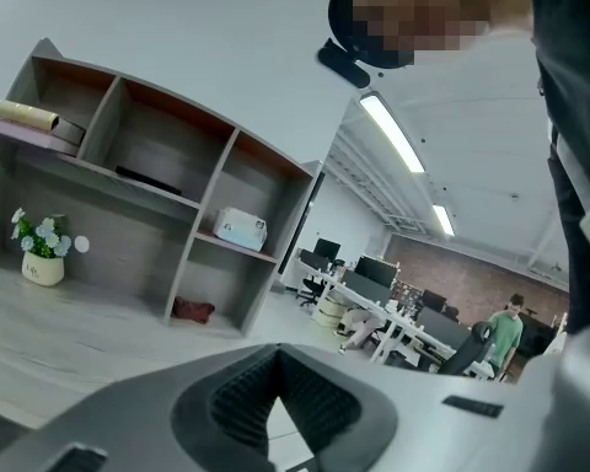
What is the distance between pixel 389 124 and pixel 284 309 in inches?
105.46

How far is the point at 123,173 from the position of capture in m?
0.285

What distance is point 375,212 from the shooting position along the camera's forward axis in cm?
471.5

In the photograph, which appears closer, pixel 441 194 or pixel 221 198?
pixel 221 198

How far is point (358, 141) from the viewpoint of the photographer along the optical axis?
273.7 centimetres

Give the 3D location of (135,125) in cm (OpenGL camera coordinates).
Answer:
(-41.2, 31.0, -35.9)

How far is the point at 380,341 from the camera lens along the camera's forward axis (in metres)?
2.646

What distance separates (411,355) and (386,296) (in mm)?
2120

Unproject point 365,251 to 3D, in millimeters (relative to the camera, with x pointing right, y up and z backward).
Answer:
(1934, -397, -4949)

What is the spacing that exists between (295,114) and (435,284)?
16.801 feet

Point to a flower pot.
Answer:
(42, 264)

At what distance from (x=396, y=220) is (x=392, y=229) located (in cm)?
54.8

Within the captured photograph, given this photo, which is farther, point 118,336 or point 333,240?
point 333,240

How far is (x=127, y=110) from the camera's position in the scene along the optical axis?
33.2cm

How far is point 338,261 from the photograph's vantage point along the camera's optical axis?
351.2 cm

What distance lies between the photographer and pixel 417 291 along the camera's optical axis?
214.1cm

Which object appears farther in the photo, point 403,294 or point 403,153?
point 403,294

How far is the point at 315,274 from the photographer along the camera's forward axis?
3.156 meters
